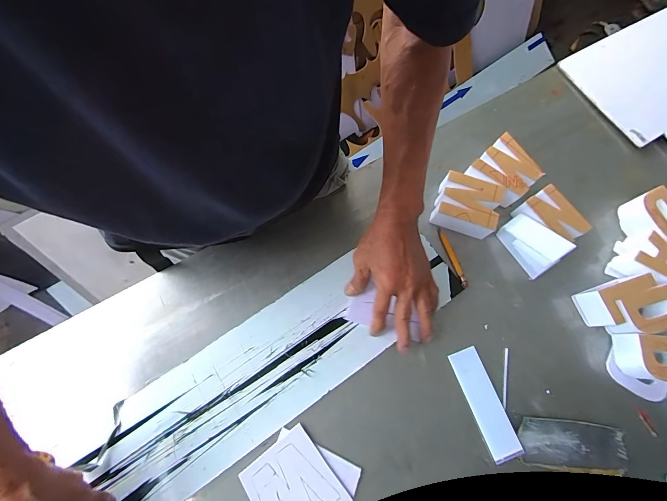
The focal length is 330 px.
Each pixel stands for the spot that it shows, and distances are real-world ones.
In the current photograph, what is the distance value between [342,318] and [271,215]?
185 millimetres

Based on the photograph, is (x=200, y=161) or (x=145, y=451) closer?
(x=200, y=161)

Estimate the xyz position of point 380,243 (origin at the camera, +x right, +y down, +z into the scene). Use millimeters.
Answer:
(56, -8, 392)

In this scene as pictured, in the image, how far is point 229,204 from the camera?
0.30 metres

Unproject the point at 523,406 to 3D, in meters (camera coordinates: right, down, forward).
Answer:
(0.249, 0.204, 0.427)

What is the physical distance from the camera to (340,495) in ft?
1.28

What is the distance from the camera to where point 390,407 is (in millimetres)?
426

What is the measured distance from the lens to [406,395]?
430mm

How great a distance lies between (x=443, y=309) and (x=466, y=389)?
0.352ft

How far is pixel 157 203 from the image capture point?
0.27 metres

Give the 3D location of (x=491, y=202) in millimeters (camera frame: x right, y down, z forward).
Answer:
(224, -69, 464)

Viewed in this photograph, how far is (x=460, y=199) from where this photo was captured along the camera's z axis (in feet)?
1.52

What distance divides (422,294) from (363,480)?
0.24m

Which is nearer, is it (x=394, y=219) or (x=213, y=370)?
(x=394, y=219)

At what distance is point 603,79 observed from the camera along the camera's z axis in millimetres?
1177

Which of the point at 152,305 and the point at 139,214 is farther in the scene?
the point at 152,305

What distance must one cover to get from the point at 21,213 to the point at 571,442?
1352 mm

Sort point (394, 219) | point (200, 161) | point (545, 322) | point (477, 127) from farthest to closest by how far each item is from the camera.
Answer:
point (477, 127) → point (545, 322) → point (394, 219) → point (200, 161)

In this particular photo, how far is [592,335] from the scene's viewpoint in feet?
1.54

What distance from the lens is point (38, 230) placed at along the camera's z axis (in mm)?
963

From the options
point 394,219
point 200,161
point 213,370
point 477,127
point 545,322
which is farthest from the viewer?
point 477,127

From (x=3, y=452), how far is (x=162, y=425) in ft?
0.50

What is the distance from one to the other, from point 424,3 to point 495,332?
40.0cm
